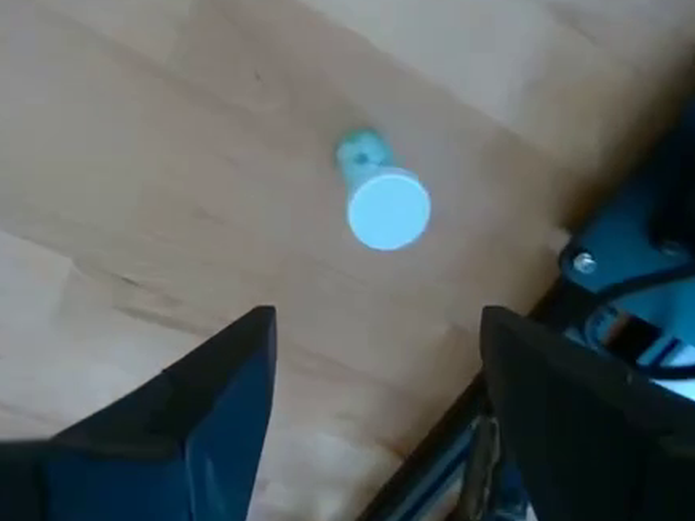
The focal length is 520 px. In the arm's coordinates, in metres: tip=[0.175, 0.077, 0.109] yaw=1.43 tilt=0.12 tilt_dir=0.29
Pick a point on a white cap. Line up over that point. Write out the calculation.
White cap: pixel (390, 198)
Where the gripper would land: (365, 210)
Error right in the image ≈ 0.008 m
Error up in the image ≈ 0.003 m
Image right, in the arm's axes = (cos(yaw), sin(yaw)) = (cos(1.43), sin(1.43)) = (0.140, 0.990)
Image up, in the arm's axes = (-sin(yaw), cos(yaw)) = (-0.990, 0.140)
Move = error right · image right + error up · image up = 0.008 · (0.140, 0.990) + 0.003 · (-0.990, 0.140) = (-0.002, 0.008) m
Goal = tip + move = (0.175, 0.077) + (-0.002, 0.008) = (0.173, 0.085) m
Distance to move = √((-0.002)² + 0.008²) = 0.008 m
Already lined up (within 0.02 m)? 0.008 < 0.02, so yes
